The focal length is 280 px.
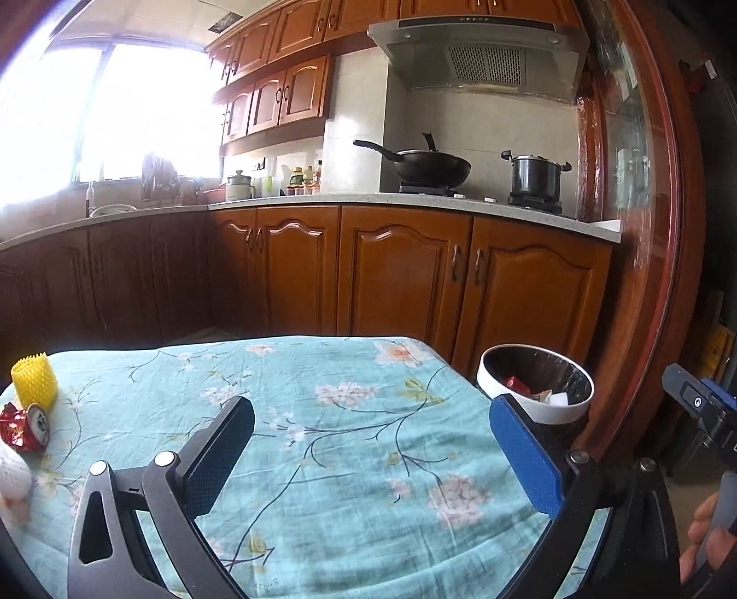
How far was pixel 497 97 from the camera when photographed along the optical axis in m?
1.106

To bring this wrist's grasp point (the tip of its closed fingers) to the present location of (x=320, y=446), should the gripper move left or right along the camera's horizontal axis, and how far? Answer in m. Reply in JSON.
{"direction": "left", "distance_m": 0.060}

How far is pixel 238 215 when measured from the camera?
4.176 ft

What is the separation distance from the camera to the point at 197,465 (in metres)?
0.066

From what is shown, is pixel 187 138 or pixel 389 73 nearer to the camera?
pixel 389 73

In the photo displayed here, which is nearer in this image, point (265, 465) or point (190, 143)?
point (265, 465)

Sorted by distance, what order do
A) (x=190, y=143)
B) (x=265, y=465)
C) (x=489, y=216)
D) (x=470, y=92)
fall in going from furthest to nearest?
(x=190, y=143) → (x=470, y=92) → (x=489, y=216) → (x=265, y=465)

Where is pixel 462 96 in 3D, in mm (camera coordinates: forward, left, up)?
(1182, -476, 1063)

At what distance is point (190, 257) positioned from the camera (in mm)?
1292

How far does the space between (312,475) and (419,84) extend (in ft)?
5.384

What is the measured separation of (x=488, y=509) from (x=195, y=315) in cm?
156.3

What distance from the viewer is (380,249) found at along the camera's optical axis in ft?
3.300

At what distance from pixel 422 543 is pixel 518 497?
0.401 feet

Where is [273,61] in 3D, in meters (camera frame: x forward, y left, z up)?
(1.204, 0.572, 1.409)

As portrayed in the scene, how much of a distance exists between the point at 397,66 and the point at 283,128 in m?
0.752

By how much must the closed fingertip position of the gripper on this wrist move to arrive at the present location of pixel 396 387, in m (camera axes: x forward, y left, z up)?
(0.319, -0.041, -0.102)

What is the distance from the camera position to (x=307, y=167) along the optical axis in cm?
166.2

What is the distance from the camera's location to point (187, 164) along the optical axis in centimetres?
160.4

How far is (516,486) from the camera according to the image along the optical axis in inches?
9.92

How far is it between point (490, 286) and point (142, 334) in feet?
5.042

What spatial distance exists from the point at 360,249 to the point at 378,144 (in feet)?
1.754

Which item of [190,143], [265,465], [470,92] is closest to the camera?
[265,465]

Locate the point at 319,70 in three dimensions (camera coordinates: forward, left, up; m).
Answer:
(1.196, 0.278, 1.254)

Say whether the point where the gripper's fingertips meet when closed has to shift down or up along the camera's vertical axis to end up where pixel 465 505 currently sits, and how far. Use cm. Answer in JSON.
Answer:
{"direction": "down", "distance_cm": 17.8}

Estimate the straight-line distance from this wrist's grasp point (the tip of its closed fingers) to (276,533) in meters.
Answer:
0.213

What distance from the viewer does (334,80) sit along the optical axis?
1.213 metres

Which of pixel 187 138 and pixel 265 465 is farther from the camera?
pixel 187 138
